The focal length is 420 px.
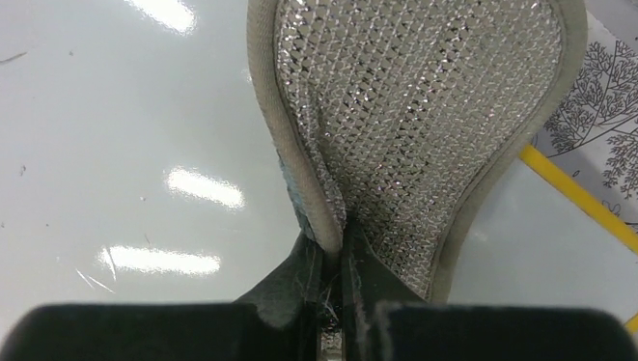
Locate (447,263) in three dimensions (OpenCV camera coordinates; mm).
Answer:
(44, 29, 142)

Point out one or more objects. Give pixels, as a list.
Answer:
- board (68, 135)

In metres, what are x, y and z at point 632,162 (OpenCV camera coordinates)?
(0.147, -0.008, 0.188)

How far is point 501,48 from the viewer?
112mm

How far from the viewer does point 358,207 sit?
13.3 centimetres

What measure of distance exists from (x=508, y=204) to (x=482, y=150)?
0.031 metres

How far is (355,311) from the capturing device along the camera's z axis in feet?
0.238

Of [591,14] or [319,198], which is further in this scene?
[591,14]

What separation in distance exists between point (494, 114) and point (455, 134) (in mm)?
13

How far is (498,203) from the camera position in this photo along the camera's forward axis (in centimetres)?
14.5

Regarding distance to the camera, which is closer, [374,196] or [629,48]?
[374,196]

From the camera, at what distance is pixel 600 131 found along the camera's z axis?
0.649 feet

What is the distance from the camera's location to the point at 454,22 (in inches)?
4.25

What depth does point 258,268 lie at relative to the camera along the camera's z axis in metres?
0.155

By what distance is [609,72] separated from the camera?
199mm

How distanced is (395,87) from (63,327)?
100mm

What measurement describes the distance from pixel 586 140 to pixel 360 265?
0.543 ft

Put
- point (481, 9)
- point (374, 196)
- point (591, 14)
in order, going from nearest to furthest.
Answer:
point (481, 9)
point (374, 196)
point (591, 14)
